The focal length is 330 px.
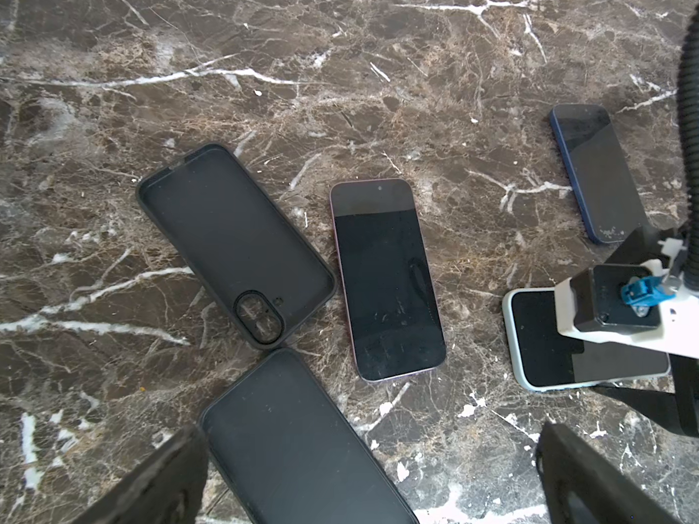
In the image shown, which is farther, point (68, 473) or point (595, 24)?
point (595, 24)

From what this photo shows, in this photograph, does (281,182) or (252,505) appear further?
(281,182)

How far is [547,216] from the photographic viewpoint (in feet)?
1.00

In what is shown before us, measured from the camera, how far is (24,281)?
0.23 m

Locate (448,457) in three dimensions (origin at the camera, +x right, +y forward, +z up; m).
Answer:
(0.071, 0.235, -0.130)

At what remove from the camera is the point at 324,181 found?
11.13 inches

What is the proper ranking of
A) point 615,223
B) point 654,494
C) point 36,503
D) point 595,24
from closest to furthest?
point 36,503, point 654,494, point 615,223, point 595,24

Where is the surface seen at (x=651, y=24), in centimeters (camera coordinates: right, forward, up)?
(40.9, 41.9, 30.1)

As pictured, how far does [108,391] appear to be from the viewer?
0.720 feet

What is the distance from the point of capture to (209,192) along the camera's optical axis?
0.26 meters

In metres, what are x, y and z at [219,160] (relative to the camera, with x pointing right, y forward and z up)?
(-0.101, 0.270, 0.075)

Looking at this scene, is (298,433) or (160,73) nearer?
(298,433)

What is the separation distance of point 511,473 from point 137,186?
33.5cm

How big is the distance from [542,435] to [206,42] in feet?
1.18

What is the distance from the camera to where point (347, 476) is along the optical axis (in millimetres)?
222

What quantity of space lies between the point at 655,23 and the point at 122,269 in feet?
2.21

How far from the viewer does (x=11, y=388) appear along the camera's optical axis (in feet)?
0.70

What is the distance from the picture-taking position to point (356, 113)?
307mm

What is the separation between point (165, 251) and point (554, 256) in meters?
0.32

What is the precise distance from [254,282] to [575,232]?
0.963 ft

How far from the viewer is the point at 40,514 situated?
0.651 feet

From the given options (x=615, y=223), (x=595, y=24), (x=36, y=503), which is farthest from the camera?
(x=595, y=24)

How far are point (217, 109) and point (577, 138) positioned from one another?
0.35 meters
